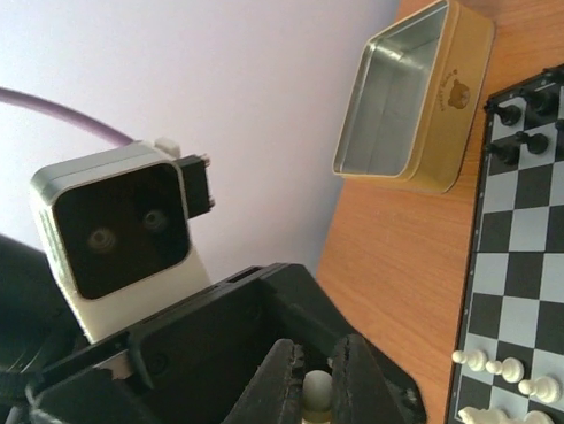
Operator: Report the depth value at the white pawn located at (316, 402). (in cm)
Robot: 9.0 cm
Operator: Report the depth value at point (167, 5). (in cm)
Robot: 61.4 cm
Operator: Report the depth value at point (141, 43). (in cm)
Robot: 61.5 cm
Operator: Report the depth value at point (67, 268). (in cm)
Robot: 14.6 cm
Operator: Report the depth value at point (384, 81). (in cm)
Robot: 57.8 cm
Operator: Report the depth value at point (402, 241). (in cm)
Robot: 48.3 cm
